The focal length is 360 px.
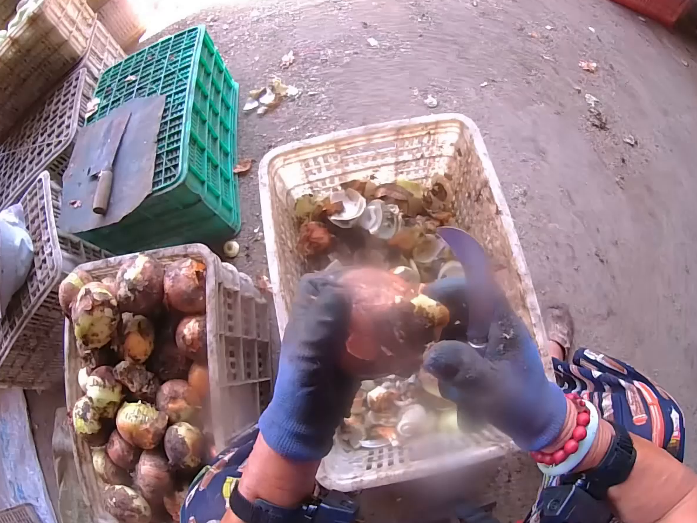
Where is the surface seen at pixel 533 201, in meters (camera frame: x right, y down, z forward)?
(0.453, -0.160, 0.807)

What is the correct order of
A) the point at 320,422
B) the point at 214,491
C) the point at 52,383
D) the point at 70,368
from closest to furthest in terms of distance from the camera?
the point at 320,422
the point at 214,491
the point at 70,368
the point at 52,383

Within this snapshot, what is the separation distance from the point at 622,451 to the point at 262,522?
0.297 metres

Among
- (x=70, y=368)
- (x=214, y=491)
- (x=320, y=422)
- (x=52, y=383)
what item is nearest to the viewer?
(x=320, y=422)

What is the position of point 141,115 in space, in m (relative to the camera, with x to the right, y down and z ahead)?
(-0.457, -0.330, 0.655)

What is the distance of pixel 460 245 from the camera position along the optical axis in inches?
8.79

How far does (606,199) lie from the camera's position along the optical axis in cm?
79.5

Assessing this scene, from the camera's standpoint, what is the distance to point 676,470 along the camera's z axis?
0.555ft

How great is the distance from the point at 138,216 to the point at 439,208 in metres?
0.615

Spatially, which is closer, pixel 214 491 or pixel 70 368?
pixel 214 491

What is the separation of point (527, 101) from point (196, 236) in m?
0.966

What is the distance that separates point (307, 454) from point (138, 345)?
41.4 cm

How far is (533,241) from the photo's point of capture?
78.0cm

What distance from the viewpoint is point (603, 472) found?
0.198m

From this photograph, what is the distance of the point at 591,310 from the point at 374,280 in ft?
2.388

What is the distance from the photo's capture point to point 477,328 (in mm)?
241

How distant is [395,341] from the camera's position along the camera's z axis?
0.232 metres

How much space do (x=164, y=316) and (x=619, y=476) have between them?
622 mm

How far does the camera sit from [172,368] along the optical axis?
545 millimetres

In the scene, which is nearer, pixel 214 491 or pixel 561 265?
pixel 214 491

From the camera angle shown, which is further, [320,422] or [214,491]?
[214,491]

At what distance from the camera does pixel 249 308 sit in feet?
2.214

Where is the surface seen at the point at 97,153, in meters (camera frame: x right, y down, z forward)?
(-0.560, -0.256, 0.636)
